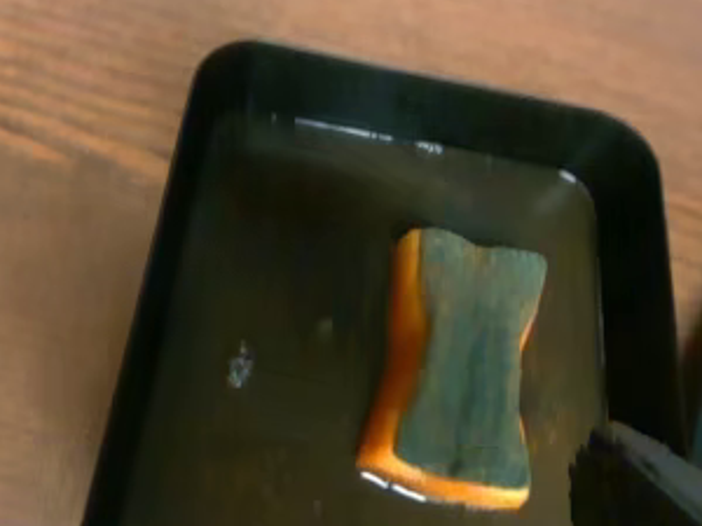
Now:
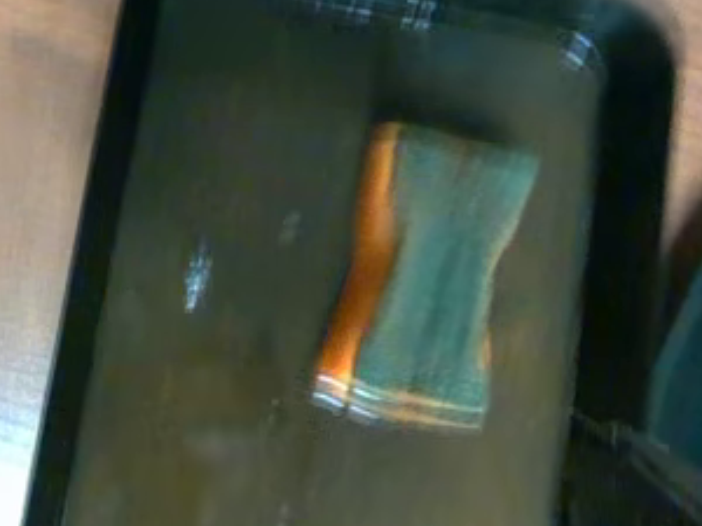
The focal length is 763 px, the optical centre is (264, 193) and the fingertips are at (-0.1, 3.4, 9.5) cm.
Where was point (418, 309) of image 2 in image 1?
[453, 391]
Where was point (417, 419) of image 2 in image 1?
[462, 499]
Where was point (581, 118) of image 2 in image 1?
[579, 235]
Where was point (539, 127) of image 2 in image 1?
[543, 241]
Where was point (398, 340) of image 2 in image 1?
[437, 419]
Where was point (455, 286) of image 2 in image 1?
[486, 369]
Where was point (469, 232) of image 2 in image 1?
[493, 319]
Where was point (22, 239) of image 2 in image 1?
[77, 333]
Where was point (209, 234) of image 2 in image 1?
[249, 334]
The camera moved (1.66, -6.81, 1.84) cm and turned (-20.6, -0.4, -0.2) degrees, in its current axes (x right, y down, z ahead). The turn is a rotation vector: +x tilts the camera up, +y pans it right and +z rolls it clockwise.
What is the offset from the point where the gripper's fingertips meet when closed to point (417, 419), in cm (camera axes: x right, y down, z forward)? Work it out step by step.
Match in image 1: (462, 499)
Lens distortion: small
With the camera's turn undone = (462, 499) rotated by (20.6, 0.4, 0.2) degrees = (453, 211)
Shift in y = 211 - 419 = -208 px
Pixels from centre = 211 - 193 = 18 px
Depth = (focal length × move down - pixels from centre × move ahead) / shift = (763 × (-6.81) - 18 × 1.84) / (-208) = (-5196.03 - 33.12) / (-208) = -5229.15 / (-208) = 25.1 cm
Right of the camera = (x - centre x) × depth / focal length = (417 - 264) × 25.1 / 763 = 5.0 cm
Down from the camera = (y - centre y) × depth / focal length = (419 - 193) × 25.1 / 763 = 7.4 cm
From the fingertips = (right, down, depth) - fingertips = (5.0, 7.4, 25.1) - (-0.1, 3.4, 9.5) = (5.1, 4.0, 15.6) cm
If I closed now, would that point be between the fingertips? no
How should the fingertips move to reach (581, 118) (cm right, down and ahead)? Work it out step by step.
Match in image 1: (579, 235)
Lens distortion: small
With the camera's turn undone = (579, 235) rotated by (20.6, 0.4, 0.2) degrees = (600, -46)
Shift in y = -46 - 118 = -164 px
Pixels from centre = -46 - 193 = -239 px
Depth = (focal length × move down - pixels from centre × move ahead) / shift = (763 × (-6.81) - (-239) × 1.84) / (-164) = (-5196.03 - (-439.76)) / (-164) = -4756.27 / (-164) = 29.0 cm
Right of the camera = (x - centre x) × depth / focal length = (581 - 264) × 29.0 / 763 = 12.0 cm
Down from the camera = (y - centre y) × depth / focal length = (118 - 193) × 29.0 / 763 = -2.9 cm
From the fingertips = (right, down, depth) - fingertips = (12.0, -2.9, 29.0) - (-0.1, 3.4, 9.5) = (12.1, -6.3, 19.5) cm
If I closed now, would that point be between the fingertips? no
